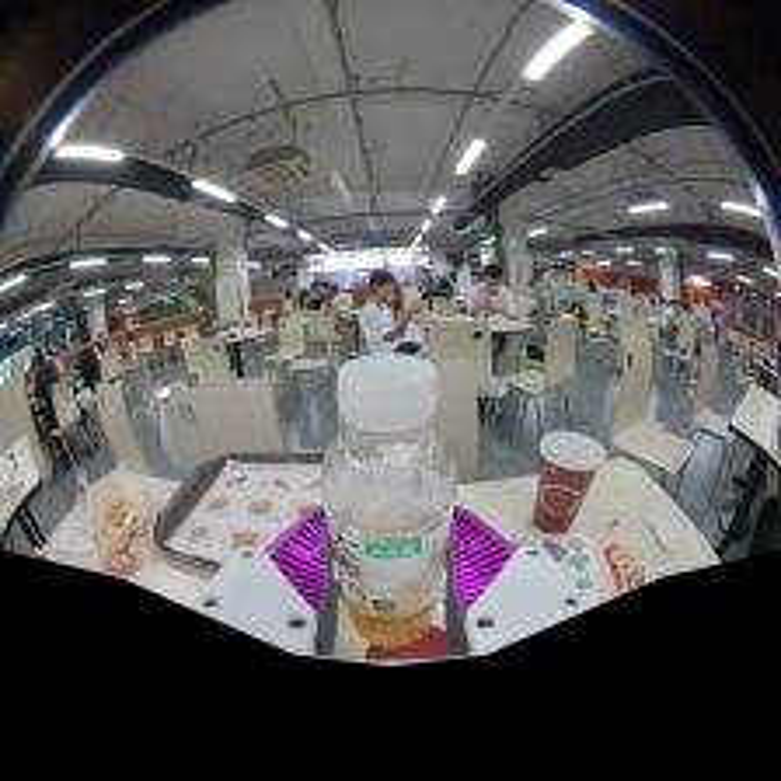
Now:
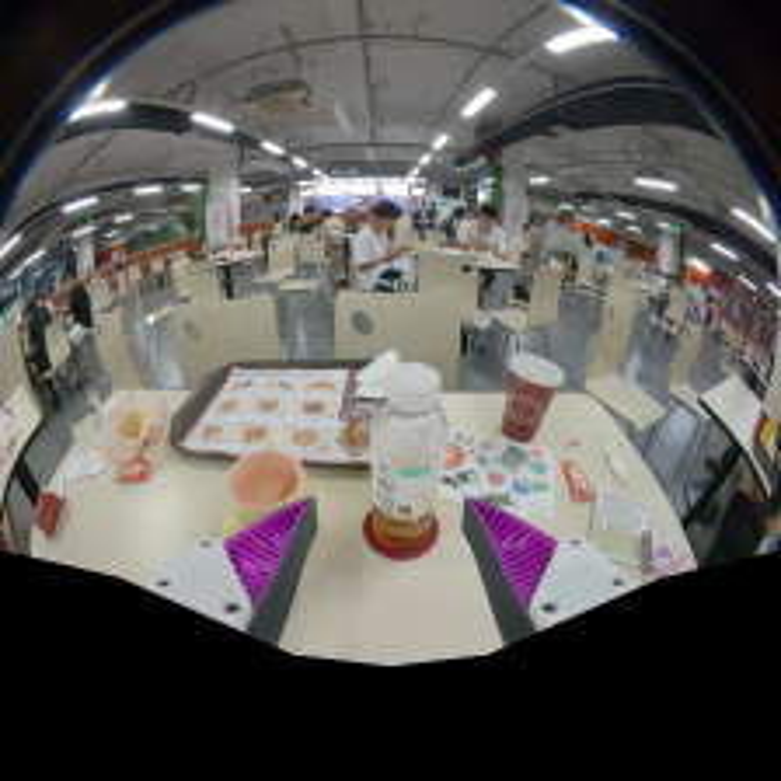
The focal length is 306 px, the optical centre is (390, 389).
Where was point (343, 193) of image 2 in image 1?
[350, 267]
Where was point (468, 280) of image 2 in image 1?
[481, 347]
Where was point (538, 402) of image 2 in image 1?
[576, 489]
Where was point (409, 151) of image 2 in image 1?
[410, 218]
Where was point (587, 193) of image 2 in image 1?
[585, 236]
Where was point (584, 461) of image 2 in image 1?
[628, 541]
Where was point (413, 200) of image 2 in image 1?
[418, 270]
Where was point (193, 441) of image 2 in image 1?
[179, 541]
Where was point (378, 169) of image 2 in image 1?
[382, 239]
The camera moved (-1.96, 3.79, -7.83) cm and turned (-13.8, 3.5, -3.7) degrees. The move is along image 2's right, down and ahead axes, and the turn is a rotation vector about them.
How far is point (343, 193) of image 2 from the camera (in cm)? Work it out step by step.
Match in image 1: (350, 267)
Lens distortion: too large to triangulate
Depth by eye ≈ 656.5 cm
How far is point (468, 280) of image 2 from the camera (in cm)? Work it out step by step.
Match in image 1: (481, 347)
Lens distortion: small
Corrected for the turn = (481, 347) rotated by (13.8, -3.5, 3.7) degrees = (471, 275)
Parallax in y = 275 − 280 = -5 px, too small to triangulate
Depth by eye ≈ 164.5 cm
